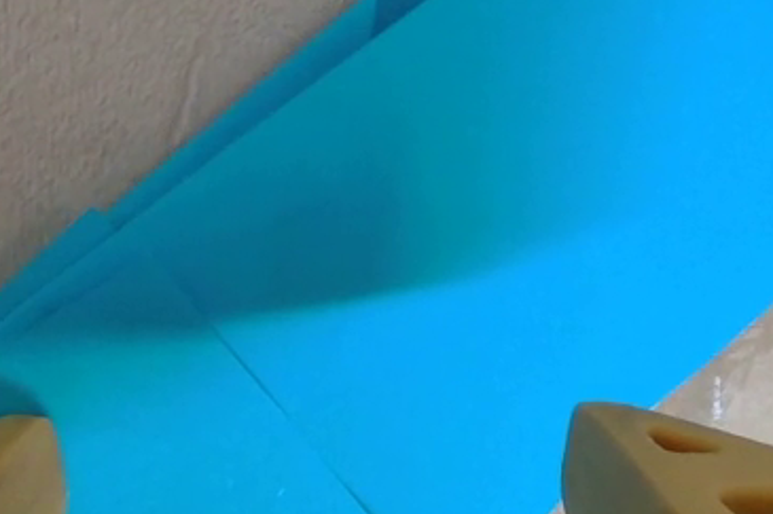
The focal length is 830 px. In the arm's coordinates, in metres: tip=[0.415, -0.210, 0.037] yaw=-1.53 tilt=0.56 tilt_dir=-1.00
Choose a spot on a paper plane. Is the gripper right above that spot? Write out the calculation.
Paper plane: at (522, 212)
Spot straight below the gripper: (251, 390)
Gap right in the picture ~ 0.042 m
Gap up in the picture ~ 0.019 m
Picture right, in the arm's axes = (cos(yaw), sin(yaw)) = (cos(-1.53), sin(-1.53)) = (0.041, -0.999)
Picture up, in the arm's axes = (-sin(yaw), cos(yaw)) = (0.999, 0.041)
Move = gap right * picture right + gap up * picture up = 0.042 * (0.041, -0.999) + 0.019 * (0.999, 0.041) = (0.021, -0.041) m
New position = tip + move = (0.415, -0.210) + (0.021, -0.041) = (0.436, -0.251) m
Distance to move = sqrt(0.021**2 + (-0.041)**2) = 0.046 m
Lined up (within 0.02 m)? 0.046 >= 0.02, so no
